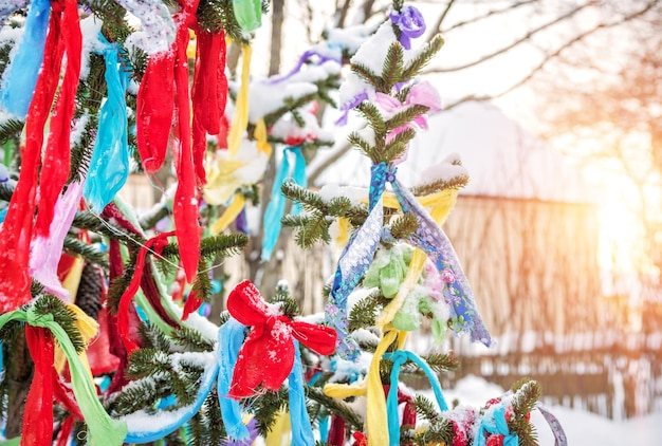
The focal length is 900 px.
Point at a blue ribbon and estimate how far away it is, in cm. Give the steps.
Location: (355, 262)
Opposite edges: (338, 353), (383, 163)
Size in the image = √((383 − 338)² + (353 − 163)²) = 195 px
Real size ≈ 19.5 cm
Depth = focal length × real size ÷ size in the image = 900 × 19.5 ÷ 195 = 90.0 cm
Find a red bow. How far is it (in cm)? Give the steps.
Location: (269, 341)
Opposite edges: (249, 280), (274, 389)
Size in the image = √((274 − 249)² + (389 − 280)²) = 112 px
Real size ≈ 11.0 cm
Depth = focal length × real size ÷ size in the image = 900 × 11.0 ÷ 112 = 88.4 cm
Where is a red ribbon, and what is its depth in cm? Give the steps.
Location: (184, 160)
Opposite edges: (184, 10), (188, 280)
Size in the image = √((188 − 184)² + (280 − 10)²) = 270 px
Real size ≈ 24.3 cm
Depth = focal length × real size ÷ size in the image = 900 × 24.3 ÷ 270 = 81.0 cm
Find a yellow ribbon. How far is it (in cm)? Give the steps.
Location: (418, 256)
Opposite edges: (382, 328), (442, 190)
Size in the image = √((442 − 382)² + (328 − 190)²) = 150 px
Real size ≈ 16.8 cm
Depth = focal length × real size ÷ size in the image = 900 × 16.8 ÷ 150 = 100.8 cm
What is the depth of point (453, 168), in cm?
101.0
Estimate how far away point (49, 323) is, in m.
0.853
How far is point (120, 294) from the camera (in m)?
1.013
